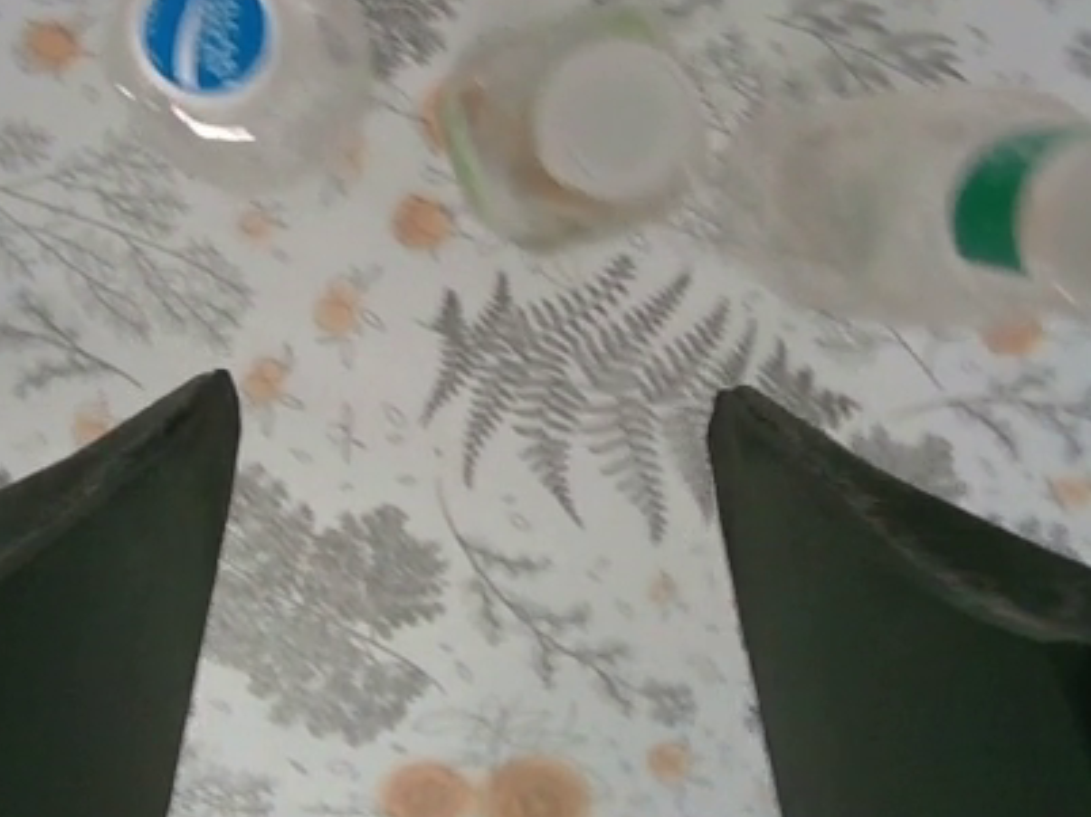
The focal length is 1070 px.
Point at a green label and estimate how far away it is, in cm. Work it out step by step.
Pixel: (994, 185)
Endpoints: (975, 263), (1035, 132)
Apparent size = sqrt((1035 - 975)**2 + (263 - 132)**2) = 144 px
Actual size ~ 3.0 cm
Distance from the camera = focal length * actual size / apparent size = 1070 * 3.0 / 144 = 22.3 cm
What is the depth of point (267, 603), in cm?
38.2
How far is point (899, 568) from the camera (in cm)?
8.2
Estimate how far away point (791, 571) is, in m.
0.108
